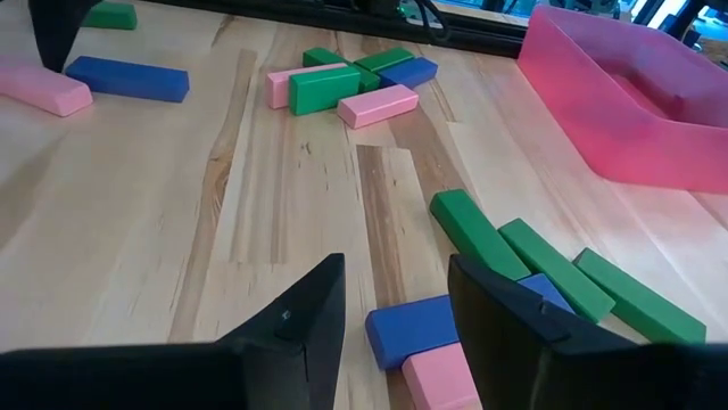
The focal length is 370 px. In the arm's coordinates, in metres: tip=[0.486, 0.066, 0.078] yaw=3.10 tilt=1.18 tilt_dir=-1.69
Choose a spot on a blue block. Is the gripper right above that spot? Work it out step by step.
Blue block: at (415, 330)
Where the gripper would land: (362, 380)
Error right in the picture ≈ 0.022 m
Error up in the picture ≈ 0.019 m
Picture right, in the arm's axes = (cos(yaw), sin(yaw)) = (cos(3.10), sin(3.10)) = (-0.999, 0.042)
Picture up, in the arm's axes = (-sin(yaw), cos(yaw)) = (-0.042, -0.999)
Move = error right · picture right + error up · picture up = 0.022 · (-0.999, 0.042) + 0.019 · (-0.042, -0.999) = (-0.023, -0.018) m
Target = tip + move = (0.486, 0.066) + (-0.023, -0.018) = (0.463, 0.048) m
Distance to move = √((-0.023)² + (-0.018)²) = 0.029 m
Lined up (within 0.02 m)? 0.029 ≥ 0.02, so no
